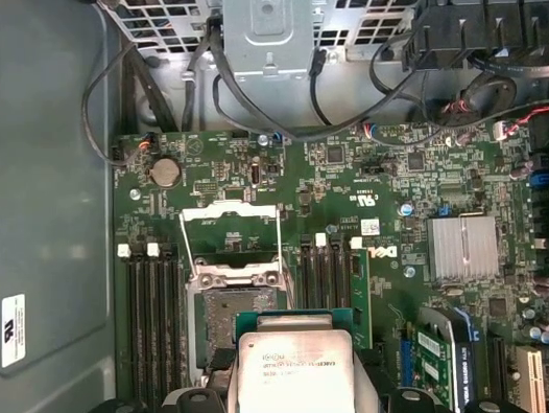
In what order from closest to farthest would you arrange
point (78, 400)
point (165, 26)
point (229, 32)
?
point (229, 32) → point (78, 400) → point (165, 26)

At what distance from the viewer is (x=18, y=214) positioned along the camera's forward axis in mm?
194

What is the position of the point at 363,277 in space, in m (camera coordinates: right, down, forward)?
(0.057, 0.045, 0.265)

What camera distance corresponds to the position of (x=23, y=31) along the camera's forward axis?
20.2cm

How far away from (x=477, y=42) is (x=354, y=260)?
0.150 meters

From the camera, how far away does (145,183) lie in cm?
30.1

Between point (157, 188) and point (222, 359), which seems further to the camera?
point (157, 188)

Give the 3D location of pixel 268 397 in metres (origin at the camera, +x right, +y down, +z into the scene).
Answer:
(-0.002, 0.070, 0.153)

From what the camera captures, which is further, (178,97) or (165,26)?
(178,97)

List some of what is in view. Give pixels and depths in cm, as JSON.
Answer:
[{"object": "green motherboard", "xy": [380, 188], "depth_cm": 29.9}, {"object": "cpu cover", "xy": [231, 207], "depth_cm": 29.7}]

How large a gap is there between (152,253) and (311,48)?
0.166 m

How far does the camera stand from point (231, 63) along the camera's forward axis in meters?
0.222

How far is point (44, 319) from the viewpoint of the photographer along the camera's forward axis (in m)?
0.212

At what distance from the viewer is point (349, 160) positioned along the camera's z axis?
0.986 ft

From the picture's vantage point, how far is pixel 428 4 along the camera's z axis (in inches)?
9.22

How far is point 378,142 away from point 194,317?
18.1 centimetres

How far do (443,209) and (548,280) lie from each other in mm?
85

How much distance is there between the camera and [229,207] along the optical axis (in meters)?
0.297
